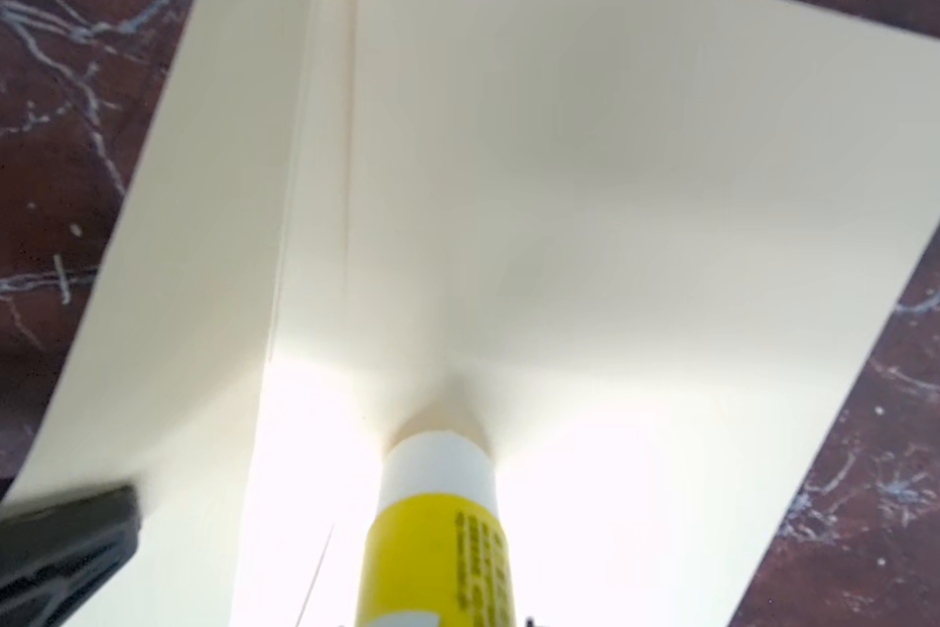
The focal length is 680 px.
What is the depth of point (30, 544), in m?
0.098
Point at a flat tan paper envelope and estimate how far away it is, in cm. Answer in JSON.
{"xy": [579, 155], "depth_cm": 11.4}
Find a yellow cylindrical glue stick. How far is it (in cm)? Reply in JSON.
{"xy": [435, 576], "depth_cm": 9.7}
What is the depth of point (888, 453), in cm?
13.7
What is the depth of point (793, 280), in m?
0.123
